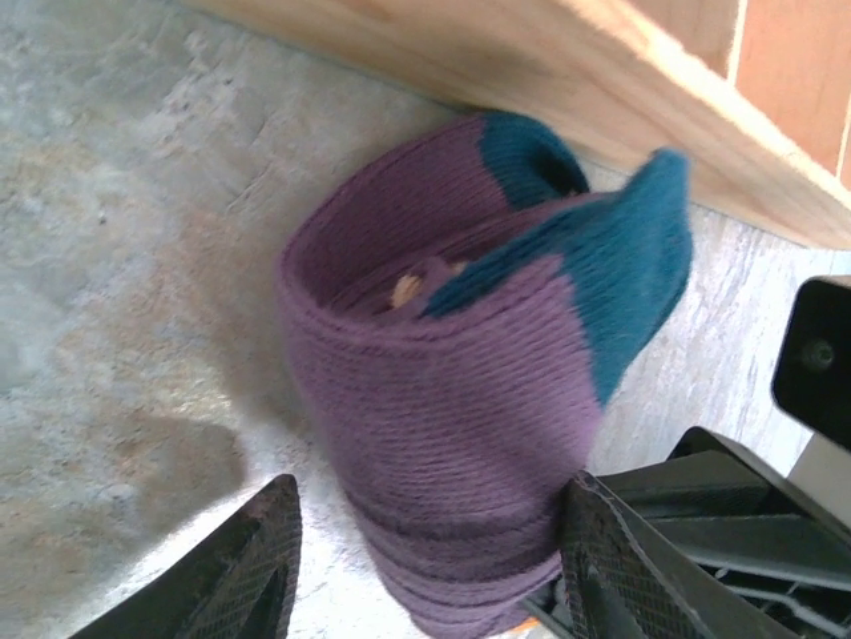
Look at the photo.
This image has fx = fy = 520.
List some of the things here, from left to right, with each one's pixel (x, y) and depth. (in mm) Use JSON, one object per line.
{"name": "wooden board", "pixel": [604, 76], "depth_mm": 95}
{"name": "wooden board", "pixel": [794, 65], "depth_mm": 189}

